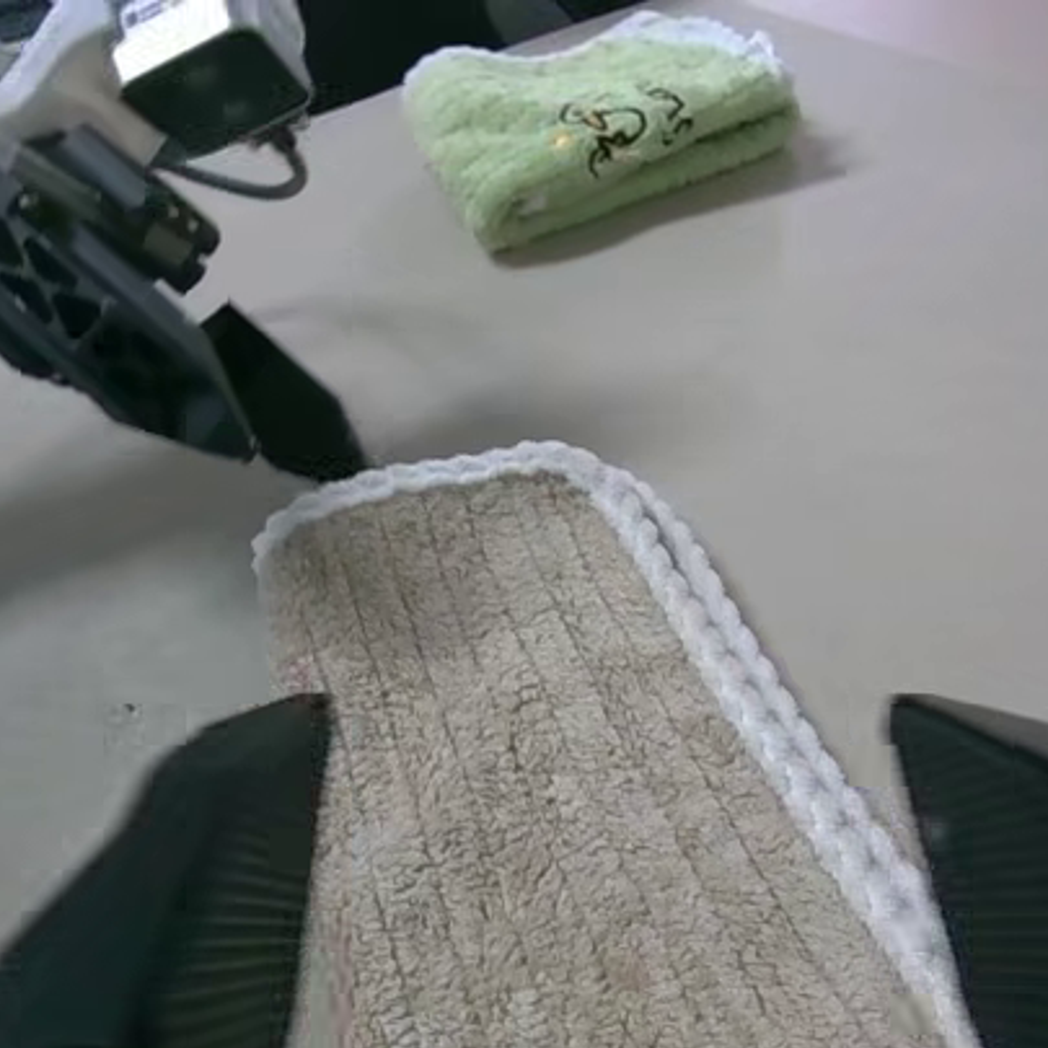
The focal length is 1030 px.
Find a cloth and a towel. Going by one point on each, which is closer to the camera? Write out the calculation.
Cloth: pixel (606, 899), depth ≈ 20.4 cm
Towel: pixel (544, 143), depth ≈ 40.4 cm
Compare the depths: 20.4 < 40.4
Closer to the camera: cloth
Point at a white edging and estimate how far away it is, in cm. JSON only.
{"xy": [883, 886], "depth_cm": 19.3}
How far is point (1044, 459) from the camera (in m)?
0.277
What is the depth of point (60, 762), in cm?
25.9
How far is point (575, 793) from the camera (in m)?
0.223
